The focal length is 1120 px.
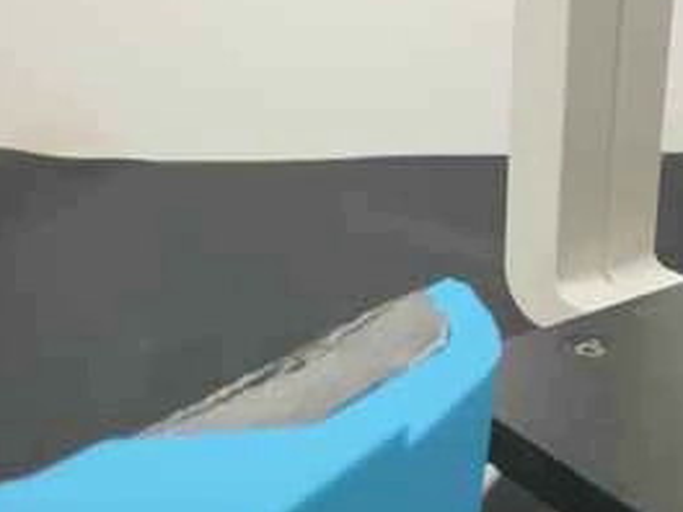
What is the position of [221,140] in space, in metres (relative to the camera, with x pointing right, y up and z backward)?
(-0.108, 0.104, -1.002)

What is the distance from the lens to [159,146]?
1.01 metres

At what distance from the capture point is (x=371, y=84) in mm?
978

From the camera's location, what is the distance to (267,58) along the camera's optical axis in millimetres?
971

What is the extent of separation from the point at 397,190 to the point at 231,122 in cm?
17.8

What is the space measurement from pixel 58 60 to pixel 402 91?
304 mm

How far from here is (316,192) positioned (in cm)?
90.8

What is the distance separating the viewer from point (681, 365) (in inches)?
10.13

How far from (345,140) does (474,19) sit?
15.6 cm

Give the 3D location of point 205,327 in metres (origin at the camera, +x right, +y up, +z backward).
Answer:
(-0.082, -0.043, -0.685)

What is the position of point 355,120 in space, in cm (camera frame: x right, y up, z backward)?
(1.3, 12.1, -99.1)

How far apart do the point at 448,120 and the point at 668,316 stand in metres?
0.72

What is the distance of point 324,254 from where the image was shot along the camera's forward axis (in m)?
0.79

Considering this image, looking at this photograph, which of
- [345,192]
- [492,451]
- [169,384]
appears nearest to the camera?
[492,451]

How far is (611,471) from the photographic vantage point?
0.22 meters

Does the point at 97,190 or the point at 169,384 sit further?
the point at 97,190

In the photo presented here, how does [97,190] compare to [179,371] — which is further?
[97,190]

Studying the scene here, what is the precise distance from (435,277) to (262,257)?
0.406 feet

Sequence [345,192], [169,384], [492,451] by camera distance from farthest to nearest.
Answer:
1. [345,192]
2. [169,384]
3. [492,451]

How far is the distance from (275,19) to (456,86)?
0.554 feet

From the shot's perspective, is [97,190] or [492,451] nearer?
[492,451]

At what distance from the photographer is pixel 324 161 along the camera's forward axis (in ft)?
3.24

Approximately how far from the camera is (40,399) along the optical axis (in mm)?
604
